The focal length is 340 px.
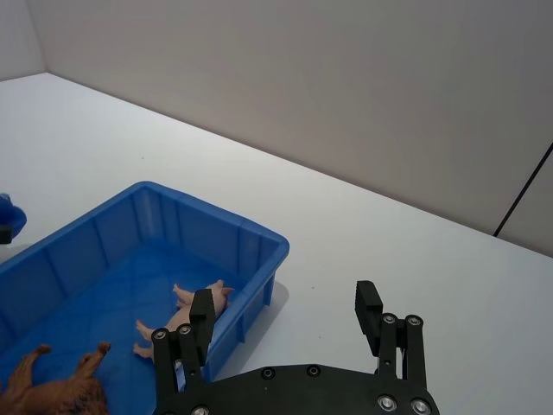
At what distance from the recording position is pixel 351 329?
1.055 ft

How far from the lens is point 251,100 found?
561 mm

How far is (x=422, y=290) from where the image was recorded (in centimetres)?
36.8

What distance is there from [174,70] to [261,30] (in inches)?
7.96

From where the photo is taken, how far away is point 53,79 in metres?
0.769

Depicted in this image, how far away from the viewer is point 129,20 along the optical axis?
0.606m

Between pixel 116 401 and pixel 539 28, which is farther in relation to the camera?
pixel 539 28

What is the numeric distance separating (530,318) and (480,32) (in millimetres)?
310

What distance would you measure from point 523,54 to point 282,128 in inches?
12.64

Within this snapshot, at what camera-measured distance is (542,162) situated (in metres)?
0.397

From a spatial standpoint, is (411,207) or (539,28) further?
(411,207)

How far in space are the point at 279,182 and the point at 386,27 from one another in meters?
0.247

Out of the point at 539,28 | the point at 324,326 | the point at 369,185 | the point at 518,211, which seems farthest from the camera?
the point at 369,185

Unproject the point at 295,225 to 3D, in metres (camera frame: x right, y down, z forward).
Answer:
(0.027, 0.022, 0.438)

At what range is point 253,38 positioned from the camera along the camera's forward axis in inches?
19.87

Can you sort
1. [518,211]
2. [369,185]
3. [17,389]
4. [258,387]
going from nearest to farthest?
[258,387] < [17,389] < [518,211] < [369,185]

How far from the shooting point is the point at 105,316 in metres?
0.305

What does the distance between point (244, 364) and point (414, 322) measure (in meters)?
0.183

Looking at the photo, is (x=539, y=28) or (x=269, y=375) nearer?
(x=269, y=375)

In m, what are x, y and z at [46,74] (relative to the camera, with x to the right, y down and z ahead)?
(-0.536, -0.312, 0.789)

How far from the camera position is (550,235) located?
0.430m

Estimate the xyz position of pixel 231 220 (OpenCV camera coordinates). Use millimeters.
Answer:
(-41, 11, 323)

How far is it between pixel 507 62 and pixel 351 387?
16.13 inches
